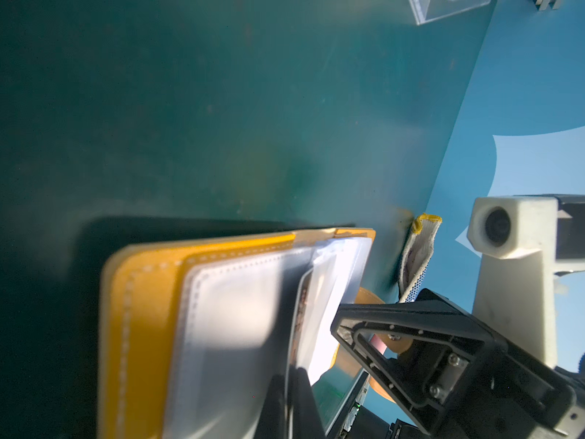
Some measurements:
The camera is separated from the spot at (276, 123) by 7.3cm.
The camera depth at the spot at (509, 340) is 14.2cm.
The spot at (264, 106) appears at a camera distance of 6.7cm.
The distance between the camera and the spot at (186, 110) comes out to 5.0cm.
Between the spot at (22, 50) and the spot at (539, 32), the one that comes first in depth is the spot at (22, 50).
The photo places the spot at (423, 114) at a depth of 24.4cm.
